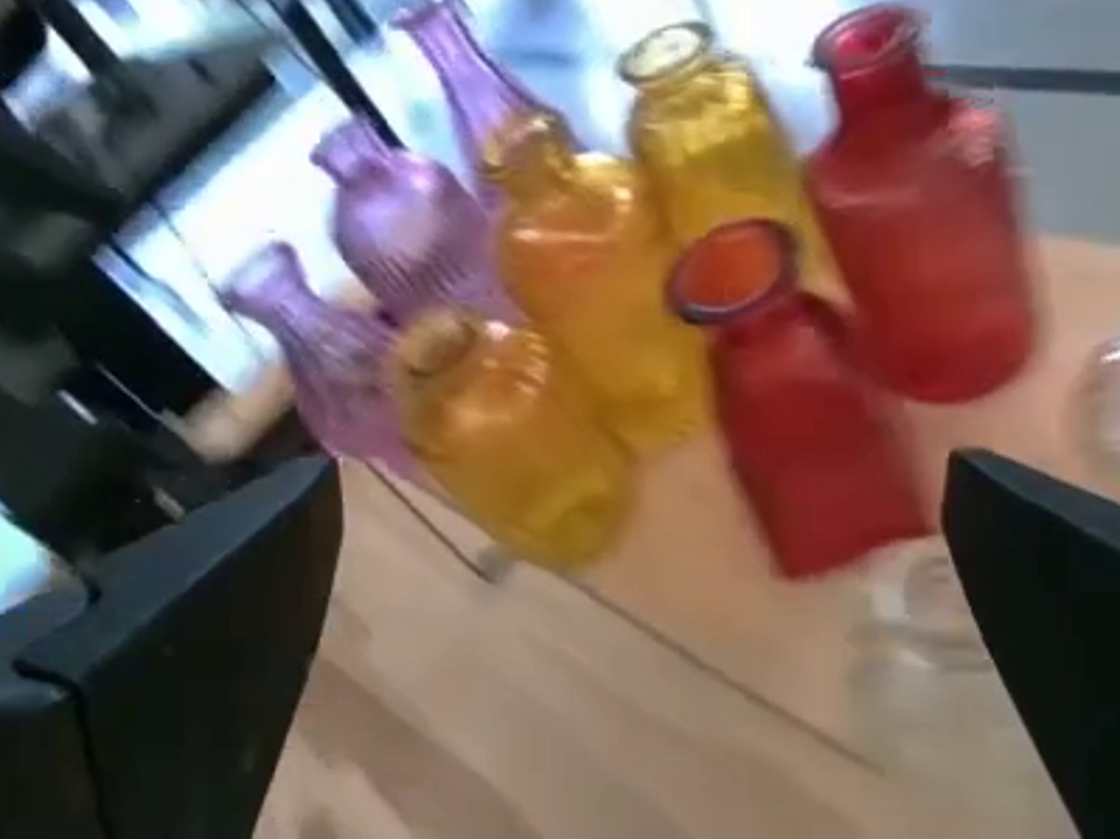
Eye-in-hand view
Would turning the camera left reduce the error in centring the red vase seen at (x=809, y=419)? No
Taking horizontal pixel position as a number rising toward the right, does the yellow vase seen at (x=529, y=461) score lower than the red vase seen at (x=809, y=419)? Yes
